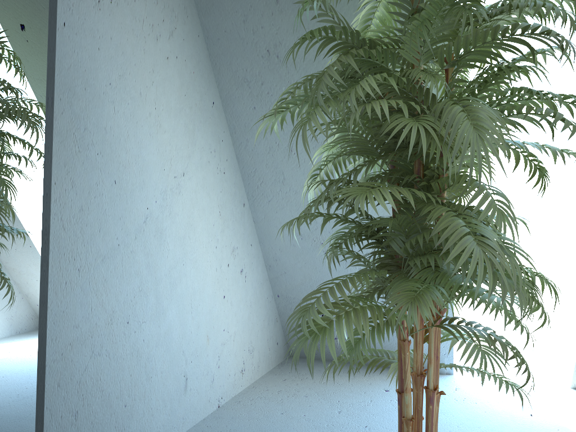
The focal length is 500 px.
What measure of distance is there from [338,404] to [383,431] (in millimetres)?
382

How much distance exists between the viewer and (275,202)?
2.80m

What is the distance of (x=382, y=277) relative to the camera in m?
1.40

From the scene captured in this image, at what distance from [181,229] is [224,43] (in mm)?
898

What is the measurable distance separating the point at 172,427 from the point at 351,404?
0.97m

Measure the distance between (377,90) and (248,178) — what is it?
1644 millimetres

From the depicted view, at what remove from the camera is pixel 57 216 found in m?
1.52

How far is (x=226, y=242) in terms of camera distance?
8.56ft

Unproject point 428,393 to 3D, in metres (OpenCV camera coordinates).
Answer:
(0.40, 0.51, 1.44)

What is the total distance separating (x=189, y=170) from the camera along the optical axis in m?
2.24

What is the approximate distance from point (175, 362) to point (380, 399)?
47.3 inches

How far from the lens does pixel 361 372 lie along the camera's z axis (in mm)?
3218

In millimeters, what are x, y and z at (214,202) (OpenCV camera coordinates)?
(-364, -68, 2470)

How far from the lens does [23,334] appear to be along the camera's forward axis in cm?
143

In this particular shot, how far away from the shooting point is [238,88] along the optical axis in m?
2.45

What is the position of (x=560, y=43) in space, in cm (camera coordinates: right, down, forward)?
(59, -37, 107)

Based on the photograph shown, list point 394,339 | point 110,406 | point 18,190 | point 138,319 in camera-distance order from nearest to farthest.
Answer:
point 18,190, point 110,406, point 138,319, point 394,339

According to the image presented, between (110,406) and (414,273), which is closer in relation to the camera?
(414,273)

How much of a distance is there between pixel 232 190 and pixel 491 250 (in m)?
1.79

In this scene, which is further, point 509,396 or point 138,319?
point 509,396

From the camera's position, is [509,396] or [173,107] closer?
[173,107]

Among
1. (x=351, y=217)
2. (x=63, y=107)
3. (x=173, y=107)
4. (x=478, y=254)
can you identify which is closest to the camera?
(x=478, y=254)

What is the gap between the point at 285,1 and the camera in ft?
7.03
